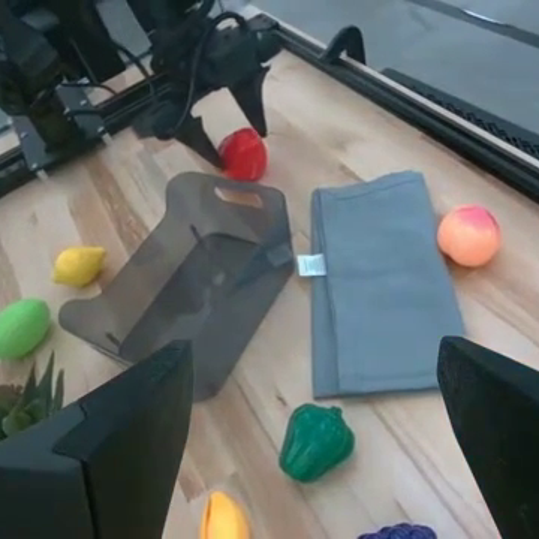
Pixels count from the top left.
Q1. Would the test x < width / 2 evaluate to true for the grey-blue cloth @ (384, 294)?
A1. no

Q2. As the camera sees it, are both 'the gripper isn't left of the pink-orange peach' and 'the pink-orange peach isn't right of the gripper' true?
A2. no

Q3. If the pink-orange peach were pushed directly toward the centre of the photo, which way would it move in the image, left or right?
A3. left

